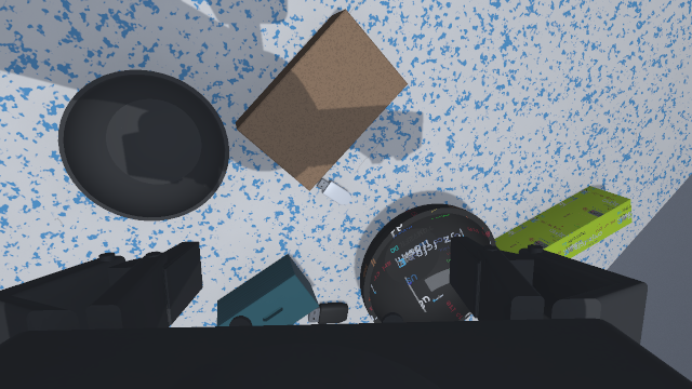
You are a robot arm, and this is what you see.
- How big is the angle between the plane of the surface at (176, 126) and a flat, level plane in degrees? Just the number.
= 0
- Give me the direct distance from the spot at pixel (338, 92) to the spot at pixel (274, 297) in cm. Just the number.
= 15.7
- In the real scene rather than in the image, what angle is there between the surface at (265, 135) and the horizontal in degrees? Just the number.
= 0
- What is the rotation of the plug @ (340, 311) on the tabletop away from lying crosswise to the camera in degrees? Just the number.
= 8
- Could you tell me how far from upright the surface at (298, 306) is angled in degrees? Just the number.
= 90
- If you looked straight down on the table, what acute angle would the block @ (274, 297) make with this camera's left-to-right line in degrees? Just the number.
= 30
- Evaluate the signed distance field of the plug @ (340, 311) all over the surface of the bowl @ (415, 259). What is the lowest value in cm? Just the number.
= 2.3
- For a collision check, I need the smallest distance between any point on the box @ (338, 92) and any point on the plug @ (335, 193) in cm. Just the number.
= 1.2
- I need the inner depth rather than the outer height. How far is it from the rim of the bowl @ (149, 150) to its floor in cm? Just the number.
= 2.3
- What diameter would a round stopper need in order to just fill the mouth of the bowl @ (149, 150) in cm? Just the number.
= 9.0
